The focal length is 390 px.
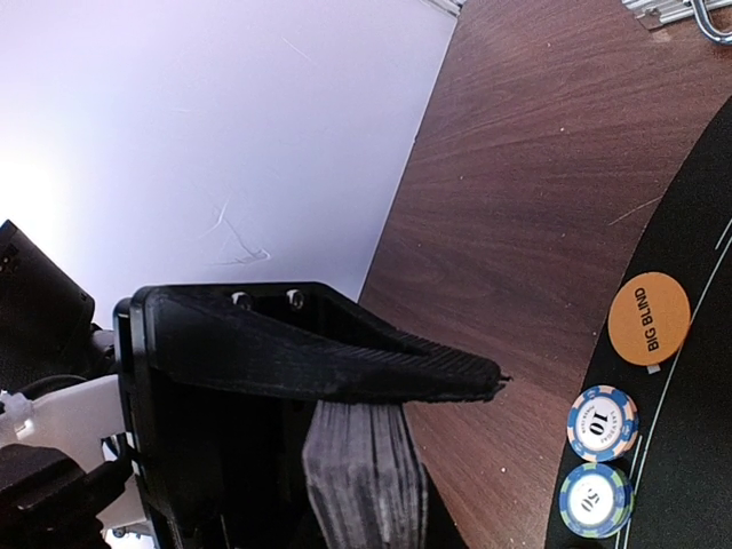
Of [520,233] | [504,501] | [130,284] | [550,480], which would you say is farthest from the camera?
[130,284]

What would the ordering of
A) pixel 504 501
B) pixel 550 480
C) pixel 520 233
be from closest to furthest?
pixel 550 480 → pixel 504 501 → pixel 520 233

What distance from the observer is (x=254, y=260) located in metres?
0.539

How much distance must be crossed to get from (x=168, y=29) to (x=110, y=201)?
0.258 meters

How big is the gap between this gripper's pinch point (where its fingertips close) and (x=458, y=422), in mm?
206

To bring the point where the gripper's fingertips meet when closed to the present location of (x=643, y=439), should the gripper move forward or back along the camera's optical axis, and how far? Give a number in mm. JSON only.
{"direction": "forward", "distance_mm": 53}

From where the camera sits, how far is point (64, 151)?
1.315ft

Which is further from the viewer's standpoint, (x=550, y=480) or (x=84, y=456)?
(x=550, y=480)

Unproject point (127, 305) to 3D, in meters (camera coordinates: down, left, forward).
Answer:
(0.010, 0.069, 0.094)

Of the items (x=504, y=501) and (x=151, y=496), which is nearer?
(x=151, y=496)

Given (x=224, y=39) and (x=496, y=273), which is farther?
(x=224, y=39)

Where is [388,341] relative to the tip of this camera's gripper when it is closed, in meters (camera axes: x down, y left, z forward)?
(-0.037, -0.002, 0.003)

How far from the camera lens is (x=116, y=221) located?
0.454 metres

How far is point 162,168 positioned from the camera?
465 millimetres

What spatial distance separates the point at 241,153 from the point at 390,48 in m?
0.282

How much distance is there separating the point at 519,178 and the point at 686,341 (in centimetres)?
19.2

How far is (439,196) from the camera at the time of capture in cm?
40.8

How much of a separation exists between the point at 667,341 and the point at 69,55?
0.703m

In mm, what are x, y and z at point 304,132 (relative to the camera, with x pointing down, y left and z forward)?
(-197, 95, 520)

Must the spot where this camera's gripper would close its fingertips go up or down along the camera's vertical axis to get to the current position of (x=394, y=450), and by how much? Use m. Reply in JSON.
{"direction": "up", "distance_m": 0.018}

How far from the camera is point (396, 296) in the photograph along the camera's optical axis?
0.431m

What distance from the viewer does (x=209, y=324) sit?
0.083 m

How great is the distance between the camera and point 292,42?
0.490 m

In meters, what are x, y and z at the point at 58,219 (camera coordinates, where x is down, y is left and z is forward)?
(-0.073, 0.437, 0.416)

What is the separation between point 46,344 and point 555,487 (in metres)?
0.258

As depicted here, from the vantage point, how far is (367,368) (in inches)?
2.93

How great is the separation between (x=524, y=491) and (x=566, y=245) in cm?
16.0
